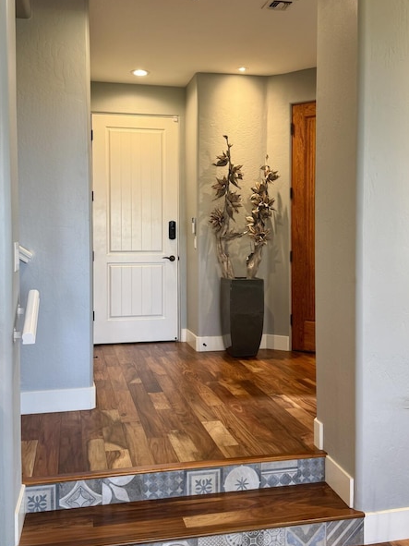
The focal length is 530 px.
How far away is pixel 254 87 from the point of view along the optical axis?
4.97 meters

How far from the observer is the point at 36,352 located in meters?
3.30

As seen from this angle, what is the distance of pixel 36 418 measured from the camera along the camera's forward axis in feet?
10.6

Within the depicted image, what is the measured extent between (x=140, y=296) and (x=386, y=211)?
11.0ft

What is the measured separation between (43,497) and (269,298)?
10.3 ft

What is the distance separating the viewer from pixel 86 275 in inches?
132

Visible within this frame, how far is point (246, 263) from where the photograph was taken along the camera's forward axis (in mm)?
4964

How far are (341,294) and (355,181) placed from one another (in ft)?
1.70

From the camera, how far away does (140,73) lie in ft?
15.8

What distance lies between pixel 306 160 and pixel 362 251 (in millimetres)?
2765

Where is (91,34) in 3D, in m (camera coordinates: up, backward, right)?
(1.75, -3.82, -0.83)

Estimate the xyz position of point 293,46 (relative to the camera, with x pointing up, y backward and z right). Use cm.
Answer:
(180, -417, 71)

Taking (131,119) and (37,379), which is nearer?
(37,379)

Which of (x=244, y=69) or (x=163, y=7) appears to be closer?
(x=163, y=7)

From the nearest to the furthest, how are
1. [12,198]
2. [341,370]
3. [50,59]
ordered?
[12,198] → [341,370] → [50,59]

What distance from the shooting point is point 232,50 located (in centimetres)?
421

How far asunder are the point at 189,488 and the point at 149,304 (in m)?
2.94

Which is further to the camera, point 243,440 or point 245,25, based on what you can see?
point 245,25

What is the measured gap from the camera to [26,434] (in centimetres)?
294

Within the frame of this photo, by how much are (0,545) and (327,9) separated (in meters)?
2.73

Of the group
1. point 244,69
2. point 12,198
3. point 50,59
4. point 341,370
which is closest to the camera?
point 12,198

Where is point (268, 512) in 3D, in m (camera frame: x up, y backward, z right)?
(-1.05, -2.39, 0.28)

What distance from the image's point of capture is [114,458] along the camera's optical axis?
103 inches
